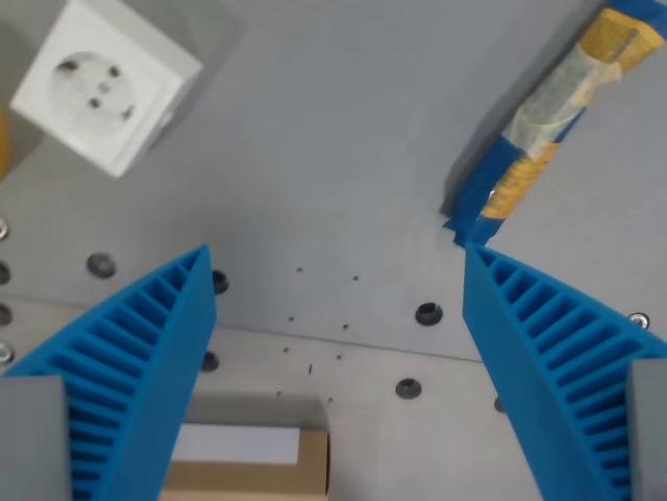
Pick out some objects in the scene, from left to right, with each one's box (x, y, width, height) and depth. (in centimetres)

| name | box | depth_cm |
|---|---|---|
| orange round object | [0, 110, 10, 67] | 35.6 |
| white power socket | [10, 0, 192, 177] | 31.7 |
| brown cardboard box | [160, 430, 169, 71] | 40.5 |
| blue and yellow taped object | [445, 0, 222, 245] | 30.9 |

